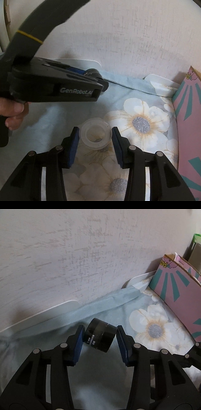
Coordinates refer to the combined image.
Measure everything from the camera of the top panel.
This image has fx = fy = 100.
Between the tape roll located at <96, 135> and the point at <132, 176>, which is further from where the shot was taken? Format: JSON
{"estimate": "tape roll located at <96, 135>"}
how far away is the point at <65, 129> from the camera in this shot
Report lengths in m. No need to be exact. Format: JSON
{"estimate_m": 0.15}
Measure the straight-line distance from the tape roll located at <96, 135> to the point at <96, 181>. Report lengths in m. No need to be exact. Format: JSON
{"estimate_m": 0.07}
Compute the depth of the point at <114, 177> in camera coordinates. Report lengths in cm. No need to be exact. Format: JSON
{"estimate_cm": 10}
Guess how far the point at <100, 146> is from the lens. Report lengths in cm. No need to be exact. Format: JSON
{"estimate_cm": 12}
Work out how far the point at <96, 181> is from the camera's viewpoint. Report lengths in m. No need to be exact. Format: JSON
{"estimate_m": 0.10}
